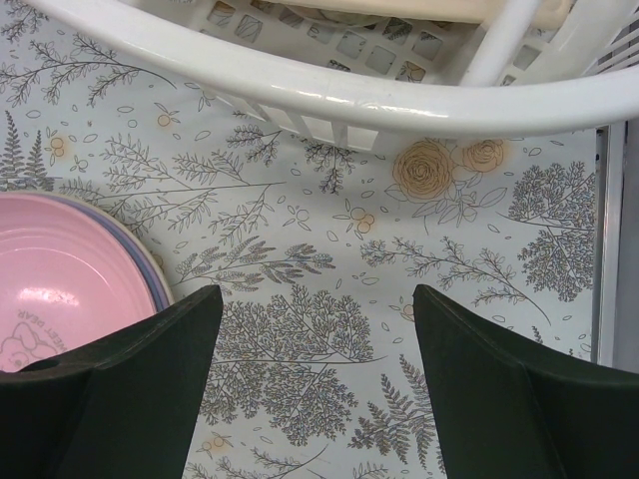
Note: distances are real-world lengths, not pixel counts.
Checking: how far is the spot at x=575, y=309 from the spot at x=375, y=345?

about 0.132 m

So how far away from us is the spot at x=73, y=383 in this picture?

about 0.061 m

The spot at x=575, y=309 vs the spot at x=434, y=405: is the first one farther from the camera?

yes

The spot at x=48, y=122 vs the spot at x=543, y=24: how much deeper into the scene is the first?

about 0.060 m

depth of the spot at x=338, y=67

about 0.257 m

